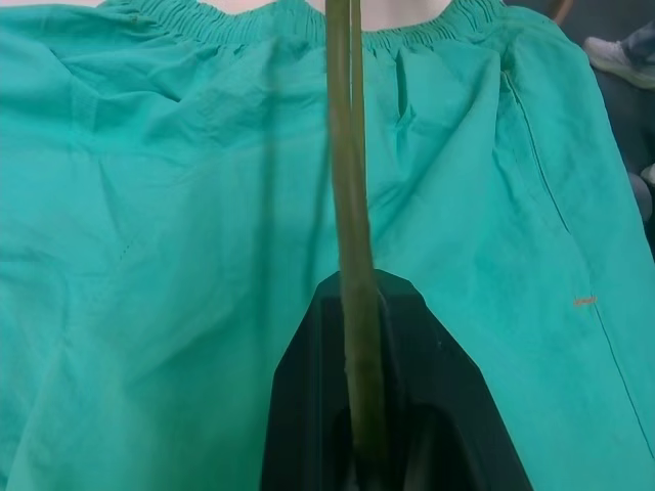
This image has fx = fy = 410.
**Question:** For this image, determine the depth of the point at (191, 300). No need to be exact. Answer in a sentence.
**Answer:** From the viewpoint of this photo, the point at (191, 300) is 16 cm away.

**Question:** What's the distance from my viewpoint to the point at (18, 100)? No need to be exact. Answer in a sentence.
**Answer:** Relative to the camera, the point at (18, 100) sits at a depth of 19 cm.

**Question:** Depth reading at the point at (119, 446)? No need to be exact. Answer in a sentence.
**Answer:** The point at (119, 446) lies at roughly 13 cm from the camera.

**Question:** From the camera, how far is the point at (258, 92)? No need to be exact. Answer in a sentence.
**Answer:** From the lens, the point at (258, 92) is about 19 cm away.

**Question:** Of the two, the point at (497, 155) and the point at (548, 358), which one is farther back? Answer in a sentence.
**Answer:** In terms of distance to the camera, between the point at (497, 155) and the point at (548, 358) the larger belongs to the point at (497, 155).

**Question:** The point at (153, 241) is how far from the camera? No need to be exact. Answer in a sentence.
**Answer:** Measured from the camera, the point at (153, 241) is 17 cm away.

